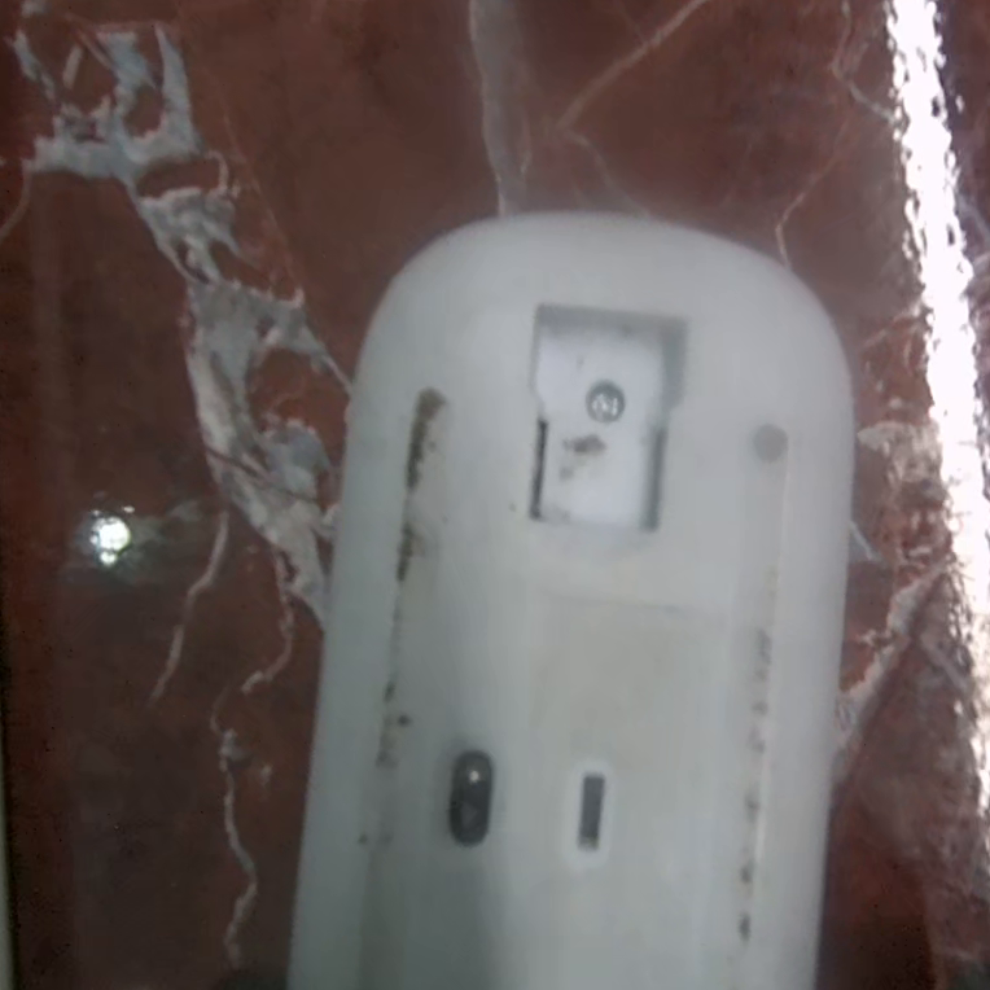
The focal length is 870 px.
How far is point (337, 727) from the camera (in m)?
0.084
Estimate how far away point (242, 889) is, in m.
0.109
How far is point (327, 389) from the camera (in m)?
0.110
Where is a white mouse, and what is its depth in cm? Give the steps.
Pixel: (564, 837)
Edge pixels: (315, 739), (829, 785)
Size in pixels = √((829 - 315)² + (785 - 739)²) = 516 px
Actual size ≈ 5.0 cm
Depth = focal length × actual size / size in pixels = 870 × 5.0 / 516 = 8.4 cm
